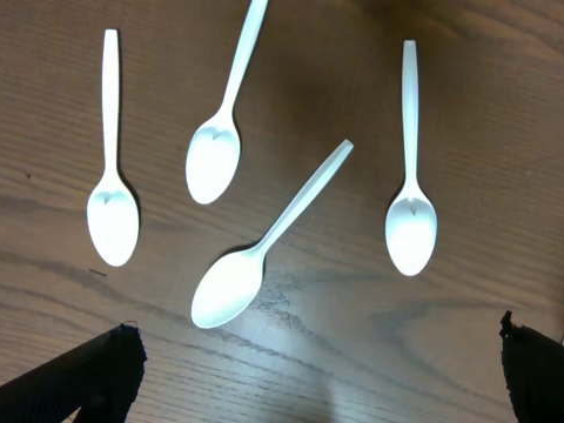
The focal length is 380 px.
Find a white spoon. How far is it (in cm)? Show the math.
Position in the image: (111, 206)
Edges: (112, 29), (112, 264)
Apparent size = 264 − 29 = 235 px
Physical size ≈ 17.0 cm
Depth = focal length × physical size ÷ apparent size = 380 × 17.0 ÷ 235 = 27.5 cm
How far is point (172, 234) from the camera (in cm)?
28.1
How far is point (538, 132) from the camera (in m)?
0.279
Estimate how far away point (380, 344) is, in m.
0.288
